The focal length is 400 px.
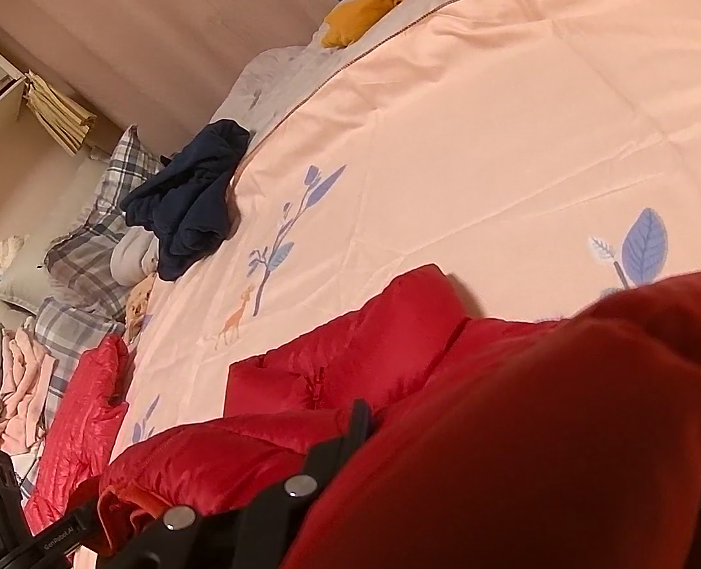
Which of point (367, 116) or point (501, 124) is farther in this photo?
point (367, 116)

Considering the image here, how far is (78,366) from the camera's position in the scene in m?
0.74

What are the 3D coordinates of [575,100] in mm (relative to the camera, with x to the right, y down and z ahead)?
(159, -138, 233)

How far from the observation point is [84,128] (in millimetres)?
1223

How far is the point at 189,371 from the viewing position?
18.46 inches

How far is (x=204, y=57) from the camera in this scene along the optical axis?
117.9 cm

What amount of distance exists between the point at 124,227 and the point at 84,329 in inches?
13.95

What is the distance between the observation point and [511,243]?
21.4 cm

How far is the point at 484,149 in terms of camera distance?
0.28 m

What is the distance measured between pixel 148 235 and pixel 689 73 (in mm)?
1015

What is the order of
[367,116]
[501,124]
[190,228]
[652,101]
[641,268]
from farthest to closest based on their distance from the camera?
[190,228], [367,116], [501,124], [652,101], [641,268]

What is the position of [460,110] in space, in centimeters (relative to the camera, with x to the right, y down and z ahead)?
(10.0, -16.7, 34.1)

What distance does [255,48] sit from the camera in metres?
1.16

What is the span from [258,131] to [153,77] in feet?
3.04

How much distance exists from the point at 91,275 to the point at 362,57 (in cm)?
93.2

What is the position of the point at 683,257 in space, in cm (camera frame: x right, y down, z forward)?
(14.6, -1.5, 12.9)

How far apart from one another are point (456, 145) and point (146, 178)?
3.943 feet

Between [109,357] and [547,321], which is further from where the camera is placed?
[109,357]

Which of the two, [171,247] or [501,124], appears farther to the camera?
[171,247]

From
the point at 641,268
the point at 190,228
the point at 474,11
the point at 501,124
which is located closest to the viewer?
the point at 641,268

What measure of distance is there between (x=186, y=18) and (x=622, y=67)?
137.2 cm

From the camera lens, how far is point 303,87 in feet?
2.23

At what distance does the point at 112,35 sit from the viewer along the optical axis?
41.92 inches
